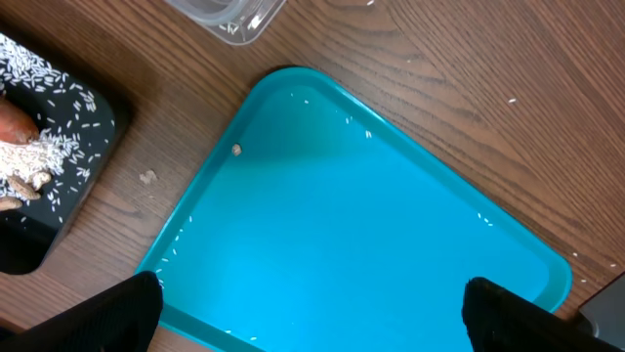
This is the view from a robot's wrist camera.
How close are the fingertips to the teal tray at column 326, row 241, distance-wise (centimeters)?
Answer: 23.5 cm
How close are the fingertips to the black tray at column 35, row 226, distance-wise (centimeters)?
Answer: 33.4 cm
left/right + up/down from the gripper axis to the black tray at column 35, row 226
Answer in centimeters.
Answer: left: 26.4 cm, down: 10.1 cm
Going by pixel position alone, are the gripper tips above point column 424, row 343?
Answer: yes
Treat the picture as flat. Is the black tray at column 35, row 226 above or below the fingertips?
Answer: above
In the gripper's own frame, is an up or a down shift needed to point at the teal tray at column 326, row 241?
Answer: down
